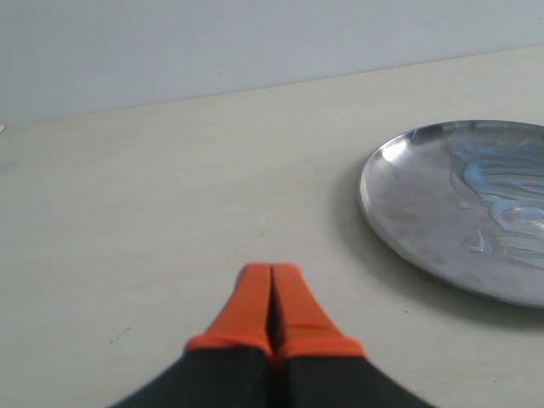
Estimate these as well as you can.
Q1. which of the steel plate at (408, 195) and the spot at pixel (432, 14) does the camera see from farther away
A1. The spot at pixel (432, 14)

